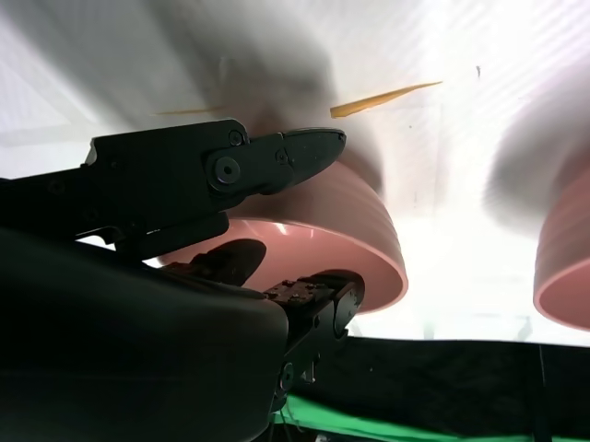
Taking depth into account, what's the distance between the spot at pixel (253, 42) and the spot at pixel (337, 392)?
80 cm
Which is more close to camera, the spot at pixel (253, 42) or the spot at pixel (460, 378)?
The spot at pixel (253, 42)
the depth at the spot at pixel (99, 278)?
6 cm
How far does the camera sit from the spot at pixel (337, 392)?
80 cm
